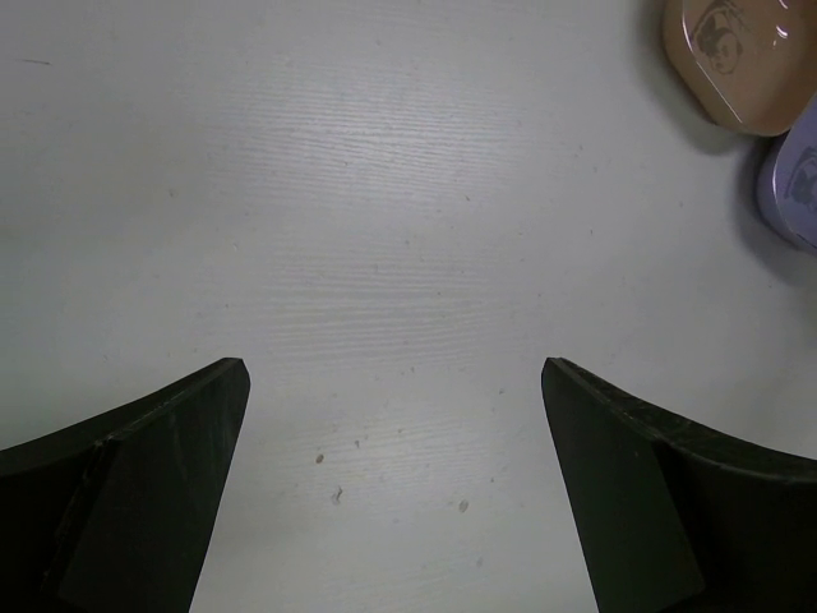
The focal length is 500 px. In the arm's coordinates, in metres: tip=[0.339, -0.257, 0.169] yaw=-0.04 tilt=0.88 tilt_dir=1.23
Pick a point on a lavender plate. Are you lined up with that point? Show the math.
Lavender plate: pixel (787, 181)
Where the gripper would land, going straight down: (313, 327)
Offset right in the picture ≈ 0.378 m
Offset up in the picture ≈ 0.104 m
Picture right, in the arm's axes = (cos(yaw), sin(yaw)) = (cos(-0.04), sin(-0.04)) = (0.999, -0.040)
Picture up, in the arm's axes = (-sin(yaw), cos(yaw)) = (0.040, 0.999)
Move = offset right × picture right + offset up × picture up = 0.378 × (0.999, -0.040) + 0.104 × (0.040, 0.999) = (0.382, 0.089) m
New position = tip + move = (0.339, -0.257) + (0.382, 0.089) = (0.721, -0.168) m
Length of the move = √(0.382² + 0.089²) = 0.392 m
Lined up (within 0.02 m)? 0.392 ≥ 0.02, so no
